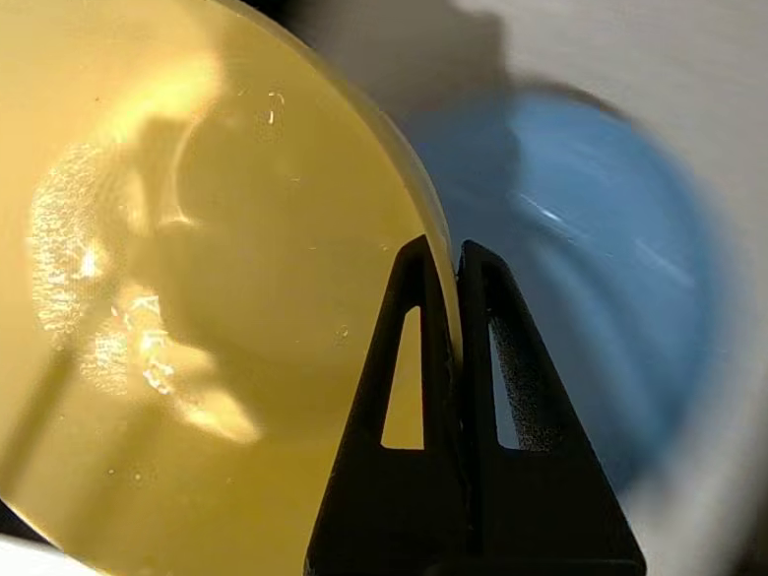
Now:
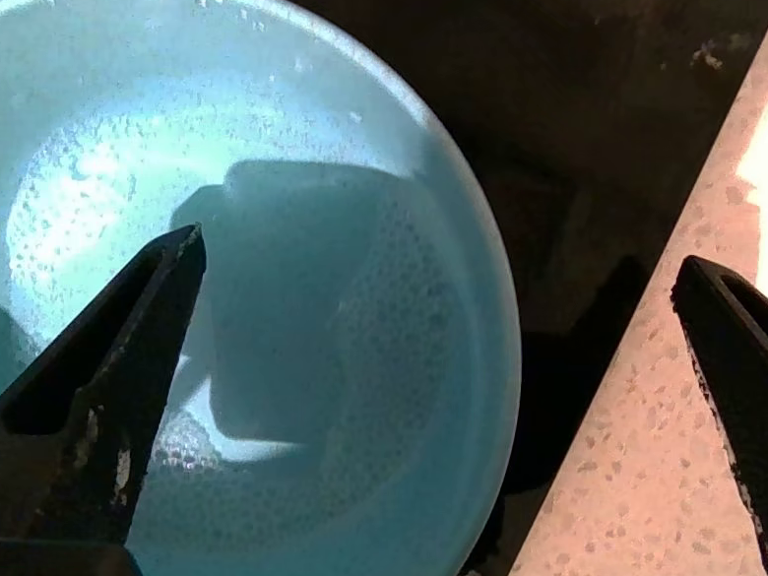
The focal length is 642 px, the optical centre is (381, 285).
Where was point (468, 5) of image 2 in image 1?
out of view
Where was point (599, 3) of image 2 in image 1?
out of view
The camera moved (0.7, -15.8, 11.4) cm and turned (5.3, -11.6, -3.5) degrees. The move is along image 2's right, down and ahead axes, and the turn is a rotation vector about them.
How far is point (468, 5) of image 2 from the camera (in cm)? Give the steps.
Match in image 1: out of view, so can't triangulate
Depth ≈ 14.7 cm
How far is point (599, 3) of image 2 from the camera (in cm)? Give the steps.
Match in image 1: out of view, so can't triangulate
Depth ≈ 14.6 cm
